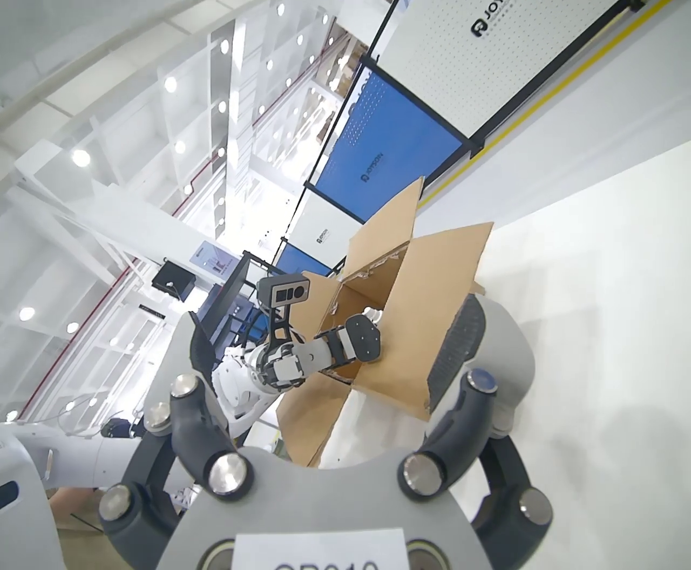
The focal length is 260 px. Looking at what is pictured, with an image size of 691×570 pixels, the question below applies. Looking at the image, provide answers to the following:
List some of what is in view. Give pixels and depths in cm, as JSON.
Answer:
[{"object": "box", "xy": [411, 335], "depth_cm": 31.6}]

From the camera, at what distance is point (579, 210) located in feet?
1.107

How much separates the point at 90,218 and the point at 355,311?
15.134 ft

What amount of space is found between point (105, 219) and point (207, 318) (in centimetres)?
395.7

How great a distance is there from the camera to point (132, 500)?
6.0 cm

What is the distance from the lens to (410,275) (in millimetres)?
373

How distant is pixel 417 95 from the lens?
2.051 m

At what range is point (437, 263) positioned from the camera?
332 millimetres

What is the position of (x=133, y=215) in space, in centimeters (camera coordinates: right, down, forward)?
(-299.2, -106.3, 369.2)

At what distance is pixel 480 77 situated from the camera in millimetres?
1776

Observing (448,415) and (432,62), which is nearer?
(448,415)

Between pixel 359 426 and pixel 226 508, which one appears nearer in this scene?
pixel 226 508

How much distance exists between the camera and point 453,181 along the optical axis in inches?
93.45

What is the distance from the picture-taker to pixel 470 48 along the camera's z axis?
1649 millimetres

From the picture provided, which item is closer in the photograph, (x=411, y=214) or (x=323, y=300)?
(x=411, y=214)

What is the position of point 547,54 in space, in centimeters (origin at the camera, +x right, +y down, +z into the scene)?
(137.2, -153.4, 149.1)

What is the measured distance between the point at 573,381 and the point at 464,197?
2.098 m

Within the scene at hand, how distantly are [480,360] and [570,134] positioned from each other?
6.215ft
